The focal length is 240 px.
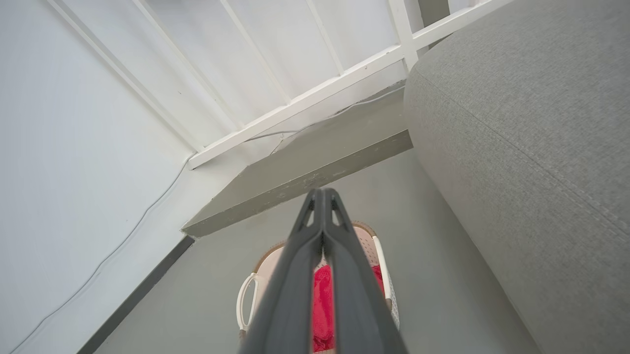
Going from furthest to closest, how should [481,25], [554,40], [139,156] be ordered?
[139,156], [481,25], [554,40]

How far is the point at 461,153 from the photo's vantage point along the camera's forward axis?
30.1cm

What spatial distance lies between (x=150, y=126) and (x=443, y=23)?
98.6 cm

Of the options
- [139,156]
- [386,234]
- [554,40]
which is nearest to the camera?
[554,40]

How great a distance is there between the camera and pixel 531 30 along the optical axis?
28.5 cm

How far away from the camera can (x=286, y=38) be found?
903 millimetres

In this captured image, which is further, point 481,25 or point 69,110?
point 69,110

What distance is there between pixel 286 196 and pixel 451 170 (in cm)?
60.7

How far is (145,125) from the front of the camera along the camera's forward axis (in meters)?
0.817

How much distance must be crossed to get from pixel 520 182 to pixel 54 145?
3.510ft

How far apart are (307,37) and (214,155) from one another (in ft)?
1.857

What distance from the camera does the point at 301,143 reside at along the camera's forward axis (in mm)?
985

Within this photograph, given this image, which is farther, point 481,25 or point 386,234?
point 386,234

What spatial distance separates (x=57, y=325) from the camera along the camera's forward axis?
29.24 inches

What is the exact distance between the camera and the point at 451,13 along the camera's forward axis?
0.808m

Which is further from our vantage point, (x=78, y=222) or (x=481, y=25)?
(x=78, y=222)

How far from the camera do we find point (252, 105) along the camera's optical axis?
103.8 centimetres

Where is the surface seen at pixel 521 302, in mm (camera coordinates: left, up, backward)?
(-234, -147, -263)

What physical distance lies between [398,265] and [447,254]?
0.100 m

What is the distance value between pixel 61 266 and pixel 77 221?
16.1 cm

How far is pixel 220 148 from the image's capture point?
895 mm

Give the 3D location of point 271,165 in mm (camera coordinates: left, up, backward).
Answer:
(177, 34, -982)

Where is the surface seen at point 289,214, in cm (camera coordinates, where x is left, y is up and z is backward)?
(9.0, -13.9, -82.1)
